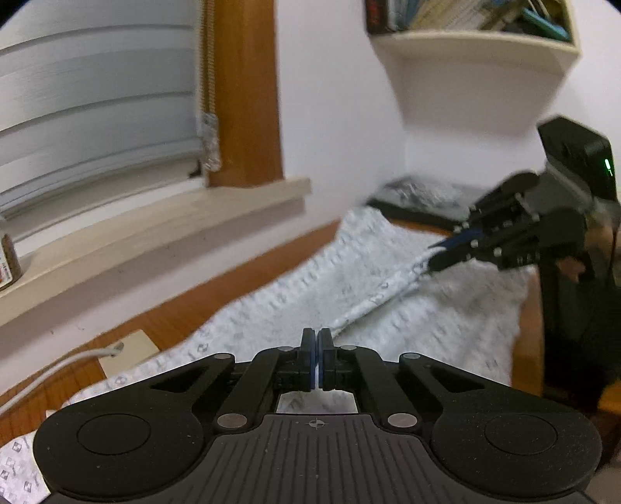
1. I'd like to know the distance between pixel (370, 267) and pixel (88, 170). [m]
0.397m
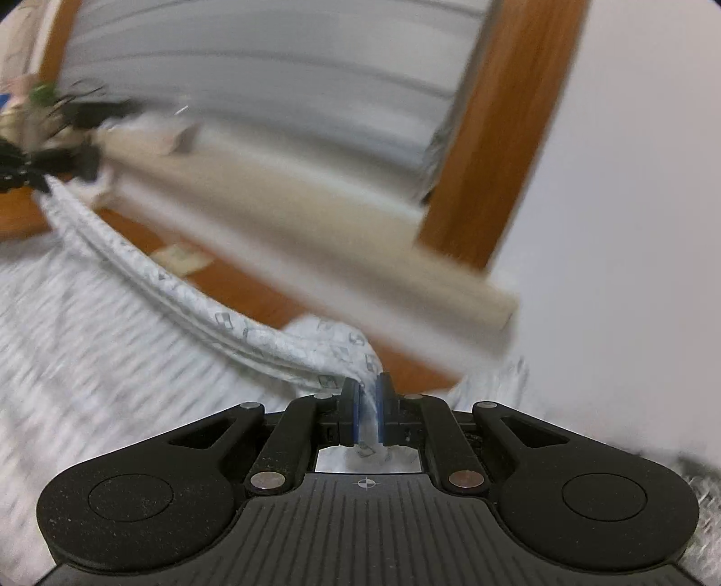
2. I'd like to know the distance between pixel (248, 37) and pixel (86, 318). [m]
0.446m
